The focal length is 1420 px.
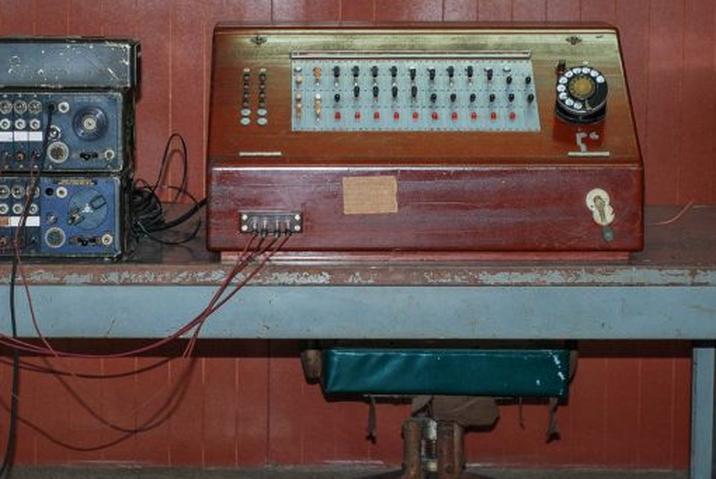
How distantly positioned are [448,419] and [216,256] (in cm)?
91

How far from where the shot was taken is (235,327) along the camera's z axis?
107 inches

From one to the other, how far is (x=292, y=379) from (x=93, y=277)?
1304 mm

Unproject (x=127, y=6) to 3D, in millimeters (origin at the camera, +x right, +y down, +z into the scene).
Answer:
(-609, -615, 3719)

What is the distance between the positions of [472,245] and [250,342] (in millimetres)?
1240

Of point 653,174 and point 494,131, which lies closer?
point 494,131

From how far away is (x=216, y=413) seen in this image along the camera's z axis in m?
3.91

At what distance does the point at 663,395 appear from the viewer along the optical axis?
12.9 ft

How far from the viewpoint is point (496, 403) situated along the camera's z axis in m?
3.53

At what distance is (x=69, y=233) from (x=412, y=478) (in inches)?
46.6

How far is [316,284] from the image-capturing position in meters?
2.71

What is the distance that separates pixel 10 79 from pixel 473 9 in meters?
1.42

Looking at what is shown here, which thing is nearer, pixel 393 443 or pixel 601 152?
pixel 601 152

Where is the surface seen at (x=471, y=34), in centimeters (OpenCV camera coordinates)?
(24, -44, 304)

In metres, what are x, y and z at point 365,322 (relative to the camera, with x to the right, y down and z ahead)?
(0.01, 0.16, 2.73)

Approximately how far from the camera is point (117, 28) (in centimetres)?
373

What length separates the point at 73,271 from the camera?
2686 millimetres

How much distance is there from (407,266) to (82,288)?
2.04ft

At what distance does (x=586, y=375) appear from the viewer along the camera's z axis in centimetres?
394

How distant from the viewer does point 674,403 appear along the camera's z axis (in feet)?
13.0

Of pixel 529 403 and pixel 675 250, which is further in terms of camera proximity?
pixel 529 403
